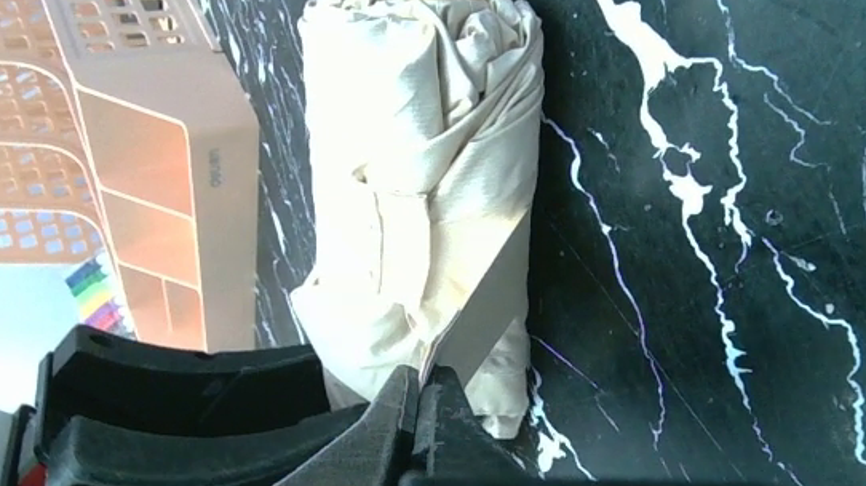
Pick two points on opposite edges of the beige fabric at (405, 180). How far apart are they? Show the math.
Real span ≈ 5.7 cm
Edge pixels: (314, 178), (534, 185)
Span in pixels = √((534 - 314)² + (185 - 178)²) = 220 px
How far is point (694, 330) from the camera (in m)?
0.157
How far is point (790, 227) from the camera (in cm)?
12.9
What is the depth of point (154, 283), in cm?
55.4
